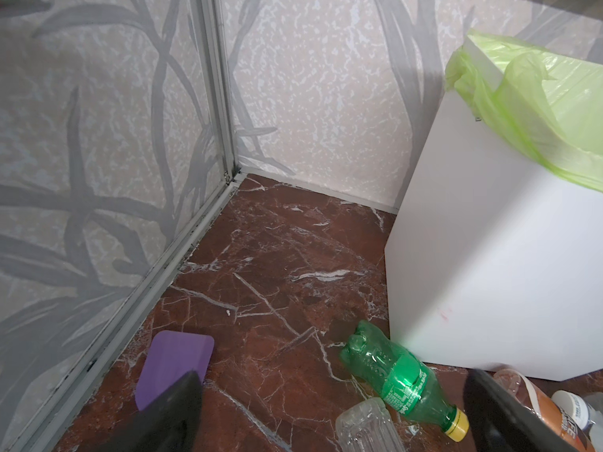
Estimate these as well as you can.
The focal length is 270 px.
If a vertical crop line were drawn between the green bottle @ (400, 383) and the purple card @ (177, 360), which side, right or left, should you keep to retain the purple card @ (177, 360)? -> left
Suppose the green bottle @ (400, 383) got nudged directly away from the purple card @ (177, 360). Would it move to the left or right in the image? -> right
